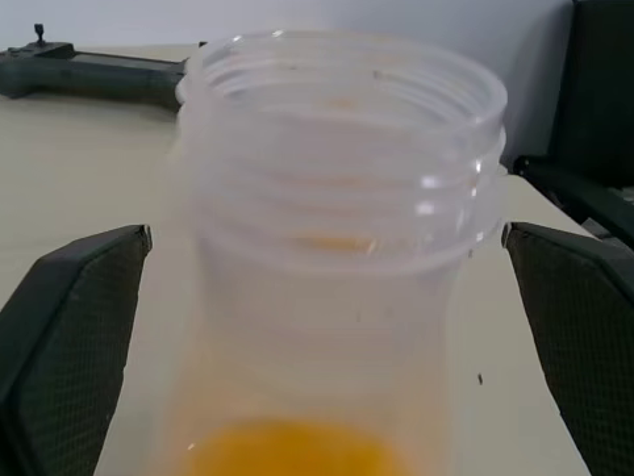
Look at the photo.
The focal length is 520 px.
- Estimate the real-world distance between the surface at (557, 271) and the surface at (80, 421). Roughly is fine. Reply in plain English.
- Roughly 7 centimeters in a straight line.
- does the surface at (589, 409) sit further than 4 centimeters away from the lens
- yes
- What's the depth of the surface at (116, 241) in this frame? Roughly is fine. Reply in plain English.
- It's about 9 centimeters away.
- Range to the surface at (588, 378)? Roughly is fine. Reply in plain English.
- 8 centimeters, roughly.
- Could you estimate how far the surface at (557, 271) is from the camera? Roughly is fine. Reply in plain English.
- Its depth is about 8 centimeters.
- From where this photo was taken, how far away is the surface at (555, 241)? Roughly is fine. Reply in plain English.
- 9 centimeters from the camera.
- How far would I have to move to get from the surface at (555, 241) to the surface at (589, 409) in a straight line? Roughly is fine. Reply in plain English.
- About 3 centimeters.
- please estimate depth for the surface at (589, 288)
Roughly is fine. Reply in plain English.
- About 8 centimeters.
